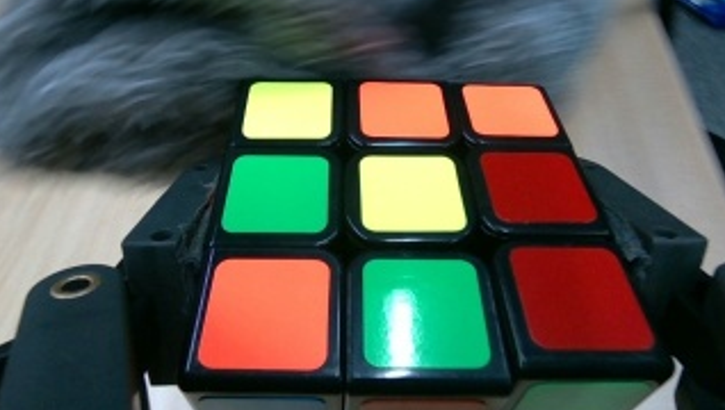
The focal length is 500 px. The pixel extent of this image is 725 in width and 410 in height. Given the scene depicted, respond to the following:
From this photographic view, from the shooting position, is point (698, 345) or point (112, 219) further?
point (112, 219)

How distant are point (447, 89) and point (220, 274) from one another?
0.057 metres

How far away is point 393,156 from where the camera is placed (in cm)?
8.3

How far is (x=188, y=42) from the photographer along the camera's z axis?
0.101 m

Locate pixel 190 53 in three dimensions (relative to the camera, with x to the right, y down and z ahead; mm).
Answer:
(-36, -31, 101)

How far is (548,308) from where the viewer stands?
0.215ft

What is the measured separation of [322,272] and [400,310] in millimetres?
12

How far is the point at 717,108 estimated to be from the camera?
1.045 metres

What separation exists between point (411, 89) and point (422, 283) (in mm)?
45

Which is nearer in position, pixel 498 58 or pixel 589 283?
pixel 589 283

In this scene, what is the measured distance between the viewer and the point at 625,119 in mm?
238

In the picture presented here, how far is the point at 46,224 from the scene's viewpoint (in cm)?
26.1

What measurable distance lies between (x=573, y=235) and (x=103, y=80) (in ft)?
0.303

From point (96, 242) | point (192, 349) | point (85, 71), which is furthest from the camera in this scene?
point (96, 242)

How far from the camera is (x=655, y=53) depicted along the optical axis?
0.259 meters

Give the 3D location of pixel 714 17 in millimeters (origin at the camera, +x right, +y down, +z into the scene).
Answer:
(827, -442, 1155)

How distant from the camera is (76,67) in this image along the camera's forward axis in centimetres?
9.8

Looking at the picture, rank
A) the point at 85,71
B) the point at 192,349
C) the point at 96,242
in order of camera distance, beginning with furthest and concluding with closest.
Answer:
the point at 96,242, the point at 85,71, the point at 192,349

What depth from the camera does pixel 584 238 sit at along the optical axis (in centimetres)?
7.4

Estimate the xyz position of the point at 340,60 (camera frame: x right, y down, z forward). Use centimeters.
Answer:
(-0.5, -3.0, 10.4)

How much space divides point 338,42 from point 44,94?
2.36 inches

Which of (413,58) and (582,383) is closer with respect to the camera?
(582,383)
